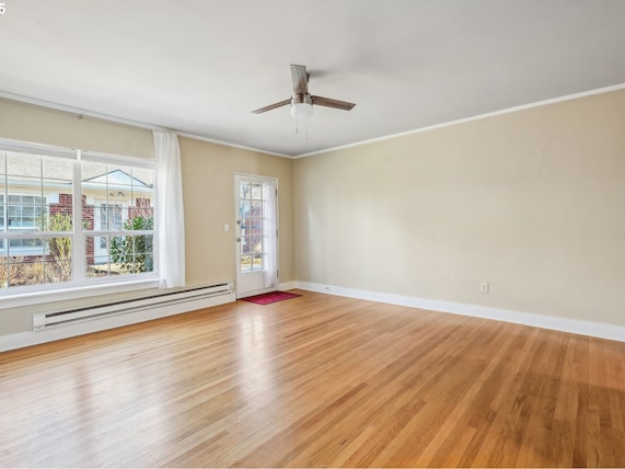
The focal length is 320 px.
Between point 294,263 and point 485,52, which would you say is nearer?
point 485,52

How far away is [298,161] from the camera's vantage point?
6.56 meters

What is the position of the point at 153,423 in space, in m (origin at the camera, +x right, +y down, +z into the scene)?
(-1.01, 1.20, 2.04)

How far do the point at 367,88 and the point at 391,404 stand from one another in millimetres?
2914

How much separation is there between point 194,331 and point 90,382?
4.46ft

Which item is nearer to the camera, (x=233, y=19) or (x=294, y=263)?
(x=233, y=19)

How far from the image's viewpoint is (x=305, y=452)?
1.78 metres

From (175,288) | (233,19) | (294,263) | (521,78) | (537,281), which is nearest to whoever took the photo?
(233,19)

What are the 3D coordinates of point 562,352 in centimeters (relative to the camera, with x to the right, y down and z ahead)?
(243, 115, 321)

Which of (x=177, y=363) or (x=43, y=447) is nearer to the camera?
(x=43, y=447)

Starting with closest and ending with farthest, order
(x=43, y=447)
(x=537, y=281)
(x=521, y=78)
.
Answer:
(x=43, y=447) → (x=521, y=78) → (x=537, y=281)

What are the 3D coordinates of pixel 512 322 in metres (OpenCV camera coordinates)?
(2.50, 1.10, 4.11)

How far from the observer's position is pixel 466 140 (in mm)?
4444

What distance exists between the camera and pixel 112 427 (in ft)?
6.54

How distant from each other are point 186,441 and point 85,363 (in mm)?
1787

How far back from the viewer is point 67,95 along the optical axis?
134 inches

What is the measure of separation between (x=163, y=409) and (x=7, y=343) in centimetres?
245

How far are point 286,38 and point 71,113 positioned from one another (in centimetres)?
299

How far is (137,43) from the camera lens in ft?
8.04

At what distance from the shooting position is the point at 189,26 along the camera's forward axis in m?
2.28

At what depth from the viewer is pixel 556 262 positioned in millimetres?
3847

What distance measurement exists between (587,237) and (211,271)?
16.4ft

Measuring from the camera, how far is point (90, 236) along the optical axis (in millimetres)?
4002
